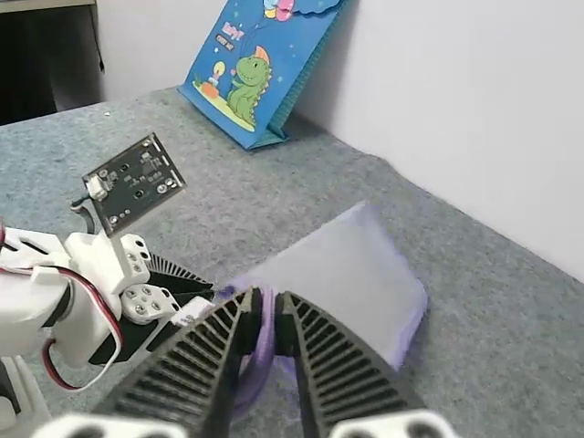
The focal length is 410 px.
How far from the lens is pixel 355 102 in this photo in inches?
24.62

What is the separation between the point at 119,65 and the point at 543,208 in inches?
44.86

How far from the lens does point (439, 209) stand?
1.810 feet

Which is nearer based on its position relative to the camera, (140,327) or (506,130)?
(140,327)

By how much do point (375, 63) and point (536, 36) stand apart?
0.679 feet

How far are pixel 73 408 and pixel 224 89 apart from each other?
482 mm

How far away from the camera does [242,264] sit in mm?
434

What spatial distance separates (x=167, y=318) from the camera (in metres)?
0.220

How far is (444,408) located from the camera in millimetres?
343

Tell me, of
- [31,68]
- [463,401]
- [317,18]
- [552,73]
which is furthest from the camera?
[31,68]

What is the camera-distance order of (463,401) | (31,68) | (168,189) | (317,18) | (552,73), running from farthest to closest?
1. (31,68)
2. (317,18)
3. (552,73)
4. (463,401)
5. (168,189)

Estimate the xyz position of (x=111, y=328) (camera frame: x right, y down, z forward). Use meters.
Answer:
(-0.088, 0.050, 0.192)

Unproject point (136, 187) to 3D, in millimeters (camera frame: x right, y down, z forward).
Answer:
(-72, -14, 181)

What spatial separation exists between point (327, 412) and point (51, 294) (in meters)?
0.162

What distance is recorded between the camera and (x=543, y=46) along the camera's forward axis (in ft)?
1.418

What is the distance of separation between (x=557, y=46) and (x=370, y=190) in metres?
0.259

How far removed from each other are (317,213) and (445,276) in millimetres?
166

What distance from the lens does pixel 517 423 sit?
34.0 centimetres

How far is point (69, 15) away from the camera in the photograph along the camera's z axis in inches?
49.57

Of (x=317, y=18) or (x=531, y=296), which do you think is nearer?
(x=531, y=296)

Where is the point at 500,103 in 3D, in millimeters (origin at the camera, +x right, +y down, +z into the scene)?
(232, -135, 481)

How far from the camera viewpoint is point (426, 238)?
1.652ft

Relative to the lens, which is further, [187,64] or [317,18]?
[187,64]
